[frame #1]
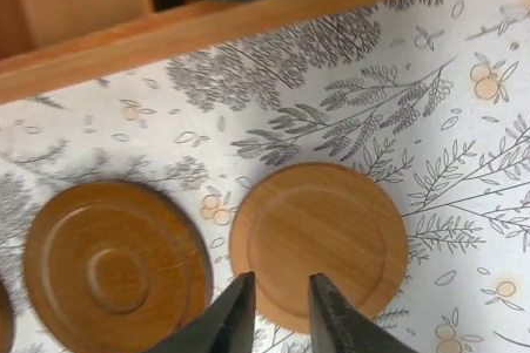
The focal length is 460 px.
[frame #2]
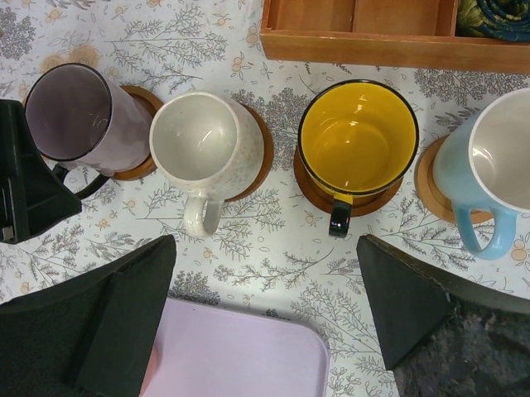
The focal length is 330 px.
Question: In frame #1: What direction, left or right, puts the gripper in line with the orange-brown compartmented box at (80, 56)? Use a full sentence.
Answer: The side of the gripper that the orange-brown compartmented box at (80, 56) is on is the left.

